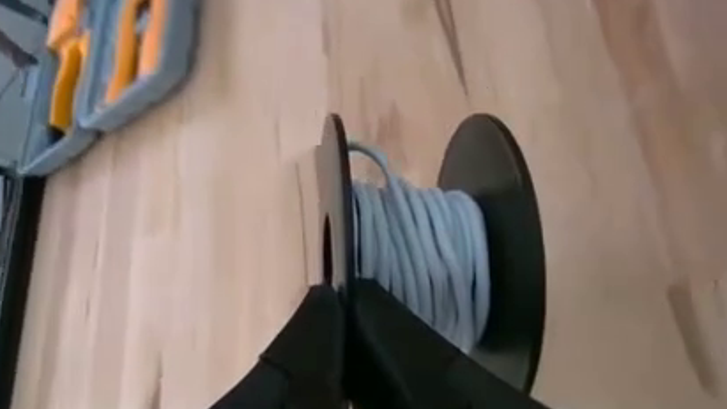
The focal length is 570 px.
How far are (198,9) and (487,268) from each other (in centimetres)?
34.6

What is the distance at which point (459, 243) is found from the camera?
12.3 cm

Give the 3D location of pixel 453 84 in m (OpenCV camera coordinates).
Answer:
(0.034, -0.047, 0.230)

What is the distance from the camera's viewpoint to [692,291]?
15.8 centimetres

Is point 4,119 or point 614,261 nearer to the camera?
point 614,261

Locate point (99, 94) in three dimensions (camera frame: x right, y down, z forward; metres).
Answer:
(-0.208, -0.087, 0.430)

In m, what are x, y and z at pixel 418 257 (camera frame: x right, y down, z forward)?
(0.011, 0.011, 0.119)

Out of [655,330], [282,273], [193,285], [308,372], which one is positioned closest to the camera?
[308,372]

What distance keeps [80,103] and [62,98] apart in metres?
0.054

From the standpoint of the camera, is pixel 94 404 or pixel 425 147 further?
pixel 94 404

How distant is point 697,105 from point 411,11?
0.414ft

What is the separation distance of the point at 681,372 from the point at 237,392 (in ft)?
0.436

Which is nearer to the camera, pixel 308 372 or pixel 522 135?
pixel 308 372

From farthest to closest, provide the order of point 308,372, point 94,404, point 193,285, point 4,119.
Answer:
point 4,119
point 94,404
point 193,285
point 308,372

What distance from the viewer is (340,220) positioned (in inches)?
4.54

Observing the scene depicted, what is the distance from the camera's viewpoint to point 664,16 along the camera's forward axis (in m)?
0.185

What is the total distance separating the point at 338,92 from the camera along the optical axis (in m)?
0.273

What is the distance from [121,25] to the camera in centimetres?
42.9

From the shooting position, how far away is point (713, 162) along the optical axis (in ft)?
0.540

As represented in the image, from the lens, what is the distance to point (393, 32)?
0.262 m

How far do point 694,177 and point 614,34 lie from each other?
55 mm

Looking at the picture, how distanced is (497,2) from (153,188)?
0.249 m

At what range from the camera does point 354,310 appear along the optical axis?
0.300 feet
